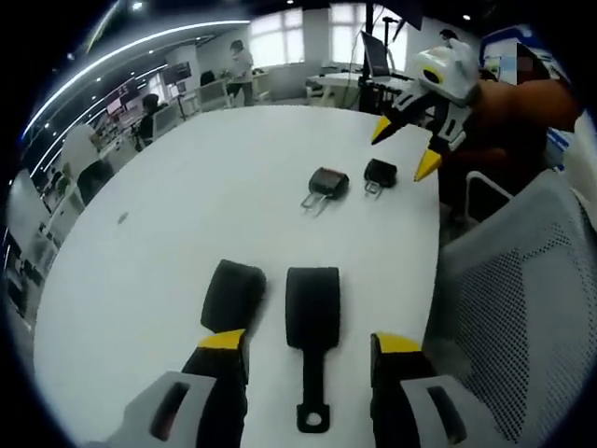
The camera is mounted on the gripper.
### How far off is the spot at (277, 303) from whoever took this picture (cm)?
Approximately 18.8 centimeters

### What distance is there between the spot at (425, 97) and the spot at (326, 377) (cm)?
Approximately 35.2 centimeters

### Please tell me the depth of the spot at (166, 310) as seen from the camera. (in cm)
Approximately 17.8 centimeters

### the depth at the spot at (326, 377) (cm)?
Approximately 14.2 centimeters

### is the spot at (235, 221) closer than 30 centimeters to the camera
Yep

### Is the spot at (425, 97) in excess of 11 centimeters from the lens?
Yep

